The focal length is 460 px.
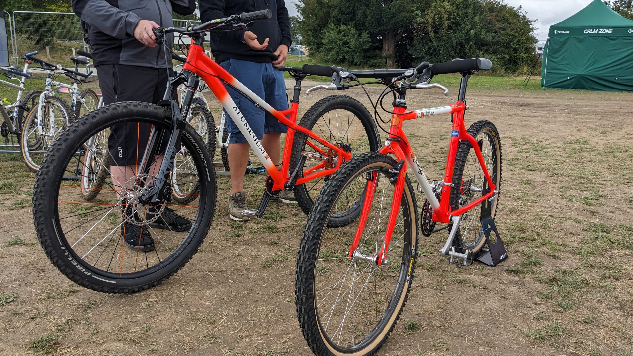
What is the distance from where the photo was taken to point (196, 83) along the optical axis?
2502 mm

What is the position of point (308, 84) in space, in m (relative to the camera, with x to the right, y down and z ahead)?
(-0.30, -3.49, 17.08)

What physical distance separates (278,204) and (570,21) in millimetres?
17070

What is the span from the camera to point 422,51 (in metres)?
31.8

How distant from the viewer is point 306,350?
2045 millimetres

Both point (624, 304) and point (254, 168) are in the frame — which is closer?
point (624, 304)

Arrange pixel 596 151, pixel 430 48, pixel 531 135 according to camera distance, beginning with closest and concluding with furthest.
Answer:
pixel 596 151
pixel 531 135
pixel 430 48

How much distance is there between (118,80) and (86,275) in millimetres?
1259

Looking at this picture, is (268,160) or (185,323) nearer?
(185,323)

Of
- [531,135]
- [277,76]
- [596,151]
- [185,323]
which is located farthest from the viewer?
[531,135]

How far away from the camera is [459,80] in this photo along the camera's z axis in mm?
20375

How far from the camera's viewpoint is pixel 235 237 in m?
3.37

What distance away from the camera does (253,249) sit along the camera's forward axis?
315 centimetres

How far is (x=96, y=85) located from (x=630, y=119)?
14182 mm

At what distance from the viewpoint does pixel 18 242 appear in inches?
122

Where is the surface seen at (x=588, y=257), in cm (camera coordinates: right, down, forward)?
(179, 52, 301)

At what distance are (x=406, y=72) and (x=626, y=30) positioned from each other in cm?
1789

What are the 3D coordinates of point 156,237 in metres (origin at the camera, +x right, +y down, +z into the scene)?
(-1.14, 0.43, 3.29)

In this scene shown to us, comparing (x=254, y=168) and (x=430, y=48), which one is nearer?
(x=254, y=168)

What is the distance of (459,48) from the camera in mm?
31359

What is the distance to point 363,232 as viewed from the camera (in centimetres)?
217

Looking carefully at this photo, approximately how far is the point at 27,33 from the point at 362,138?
17.2 metres

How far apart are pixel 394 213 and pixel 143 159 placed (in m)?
1.36
